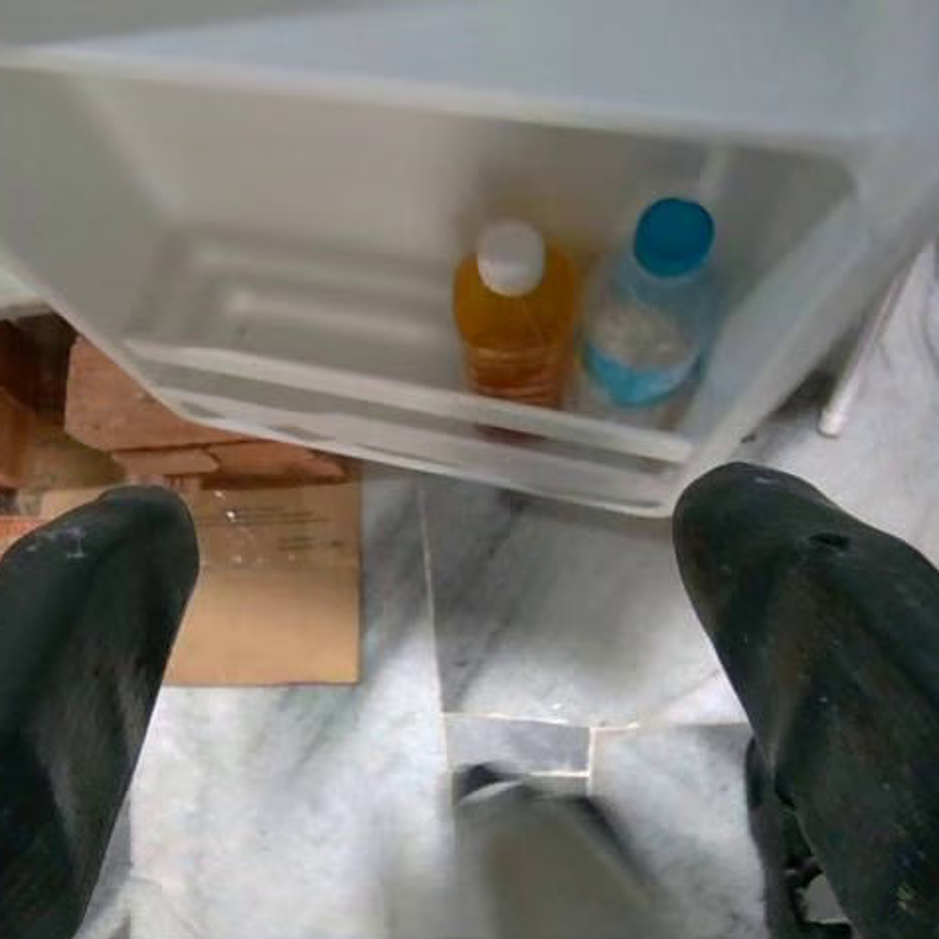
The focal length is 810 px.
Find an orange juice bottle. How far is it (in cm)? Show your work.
Pixel: (512, 317)
Edge pixels: (453, 314), (576, 314)
Span in pixels = 576 − 453 = 123 px
Real span ≈ 6.4 cm
Depth = focal length × real span / span in pixels = 810 × 6.4 / 123 = 42.1 cm
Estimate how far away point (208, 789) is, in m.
0.751
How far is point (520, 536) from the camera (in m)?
0.770
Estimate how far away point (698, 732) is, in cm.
69.8
